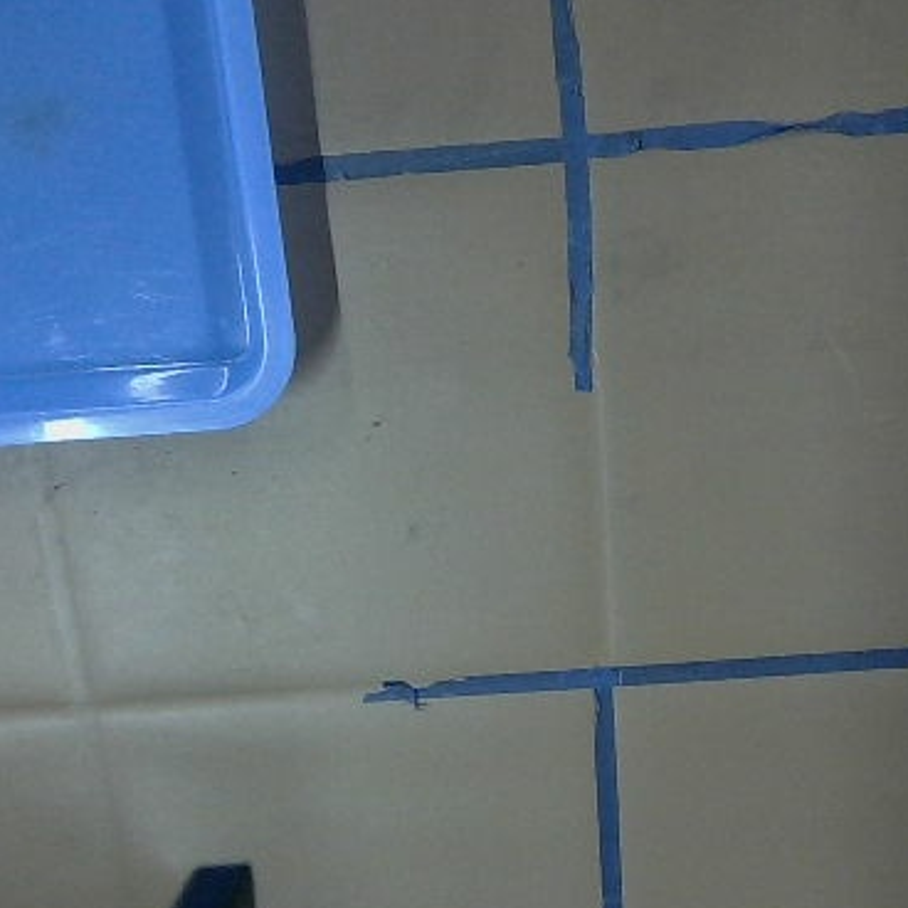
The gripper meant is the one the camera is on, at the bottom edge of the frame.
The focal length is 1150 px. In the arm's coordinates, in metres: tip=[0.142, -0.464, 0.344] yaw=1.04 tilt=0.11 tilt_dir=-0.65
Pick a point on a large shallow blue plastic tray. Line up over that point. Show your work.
Large shallow blue plastic tray: at (1, 206)
Where the gripper would land: (551, 427)
Offset right in the picture ~ -0.227 m
Offset up in the picture ~ 0.100 m
Picture right, in the arm's axes = (cos(yaw), sin(yaw)) = (cos(1.04), sin(1.04)) = (0.506, 0.862)
Picture up, in the arm's axes = (-sin(yaw), cos(yaw)) = (-0.862, 0.506)
Move = offset right * picture right + offset up * picture up = -0.227 * (0.506, 0.862) + 0.100 * (-0.862, 0.506) = (-0.201, -0.145) m
Target = tip + move = (0.142, -0.464) + (-0.201, -0.145) = (-0.059, -0.609) m
Distance to move = sqrt((-0.201)**2 + (-0.145)**2) = 0.248 m
Already lined up (within 0.02 m)? 0.248 >= 0.02, so no
